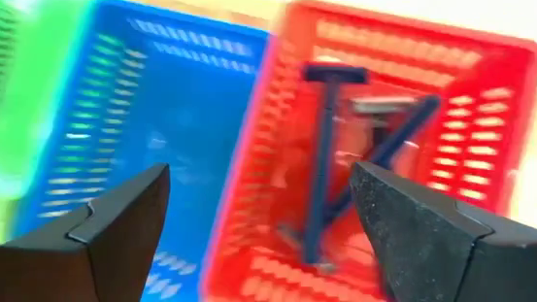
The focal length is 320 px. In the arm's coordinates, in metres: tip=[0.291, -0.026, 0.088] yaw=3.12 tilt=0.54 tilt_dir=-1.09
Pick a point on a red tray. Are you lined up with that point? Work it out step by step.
Red tray: pixel (472, 80)
Spot straight below the gripper: (295, 173)
Error right in the image ≈ 0.094 m
Error up in the image ≈ 0.051 m
Image right, in the arm's axes = (cos(yaw), sin(yaw)) = (cos(3.12), sin(3.12)) = (-1.000, 0.022)
Image up, in the arm's axes = (-sin(yaw), cos(yaw)) = (-0.022, -1.000)
Move = error right × image right + error up × image up = 0.094 × (-1.000, 0.022) + 0.051 × (-0.022, -1.000) = (-0.095, -0.049) m
New position = tip + move = (0.291, -0.026) + (-0.095, -0.049) = (0.196, -0.075) m
Distance to move = √((-0.095)² + (-0.049)²) = 0.107 m
Lined up (within 0.02 m)? 0.107 ≥ 0.02, so no
